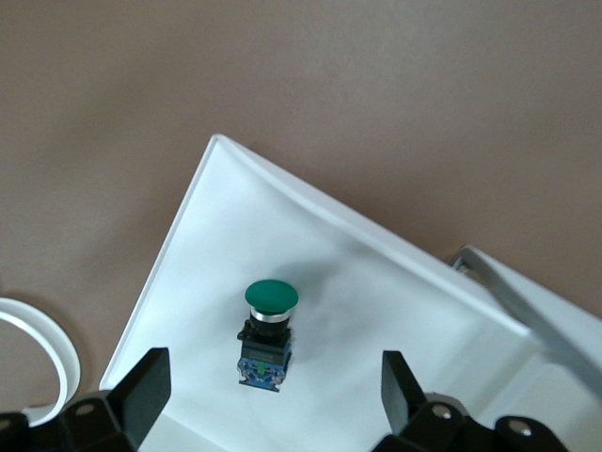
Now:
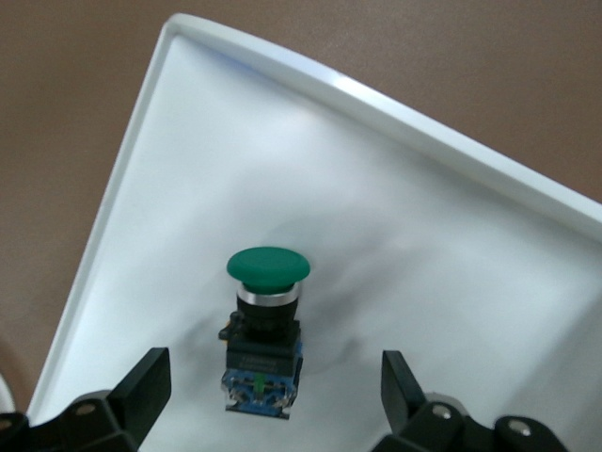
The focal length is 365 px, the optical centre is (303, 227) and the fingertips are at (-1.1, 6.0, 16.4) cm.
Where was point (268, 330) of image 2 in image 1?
[269, 336]
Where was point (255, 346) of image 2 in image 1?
[260, 345]
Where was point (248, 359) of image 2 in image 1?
[255, 353]
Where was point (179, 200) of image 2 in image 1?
[214, 244]
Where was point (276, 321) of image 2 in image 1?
[274, 331]
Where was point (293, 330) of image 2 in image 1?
[285, 336]
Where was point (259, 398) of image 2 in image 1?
[260, 377]
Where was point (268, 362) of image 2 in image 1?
[268, 355]
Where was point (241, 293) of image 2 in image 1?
[253, 312]
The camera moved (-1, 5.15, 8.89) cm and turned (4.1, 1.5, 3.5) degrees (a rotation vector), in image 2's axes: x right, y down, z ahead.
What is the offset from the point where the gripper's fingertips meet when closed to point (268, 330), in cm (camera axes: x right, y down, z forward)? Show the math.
In image 1: (269, 336)
Lens distortion: small
Without the rotation = (269, 336) rotated by (-4.1, -1.5, -3.5) degrees = (266, 368)
Disparity in y = 368 - 330 = 38 px
Pixels from centre = 368 - 227 = 141 px
Depth = (focal length × move down - pixels from centre × move ahead) / disparity = (365 × 5.15 - 141 × 8.89) / 38 = (1879.75 - 1253.49) / 38 = 626.26 / 38 = 16.5 cm
Right of the camera = (x - centre x) × depth / focal length = (268 - 303) × 16.5 / 365 = -1.6 cm
Down from the camera = (y - centre y) × depth / focal length = (330 - 227) × 16.5 / 365 = 4.7 cm
From the fingertips = (right, down, depth) - fingertips = (-1.6, 4.7, 16.5) - (-1.1, 6.0, 16.4) = (-0.5, -1.3, 0.1) cm
Between the fingers? maybe
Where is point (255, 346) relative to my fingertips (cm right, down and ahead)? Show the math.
In image 1: (260, 345)
Lens distortion: small
Without the rotation = (260, 345) rotated by (-4.1, -1.5, -3.5) degrees = (257, 378)
Disparity in y = 378 - 346 = 32 px
Pixels from centre = 378 - 227 = 151 px
Depth = (focal length × move down - pixels from centre × move ahead) / disparity = (365 × 5.15 - 151 × 8.89) / 32 = (1879.75 - 1342.39) / 32 = 537.36 / 32 = 16.8 cm
Right of the camera = (x - centre x) × depth / focal length = (255 - 303) × 16.8 / 365 = -2.2 cm
Down from the camera = (y - centre y) × depth / focal length = (346 - 227) × 16.8 / 365 = 5.5 cm
From the fingertips = (right, down, depth) - fingertips = (-2.2, 5.5, 16.8) - (-1.1, 6.0, 16.4) = (-1.1, -0.5, 0.4) cm
Between the fingers? maybe
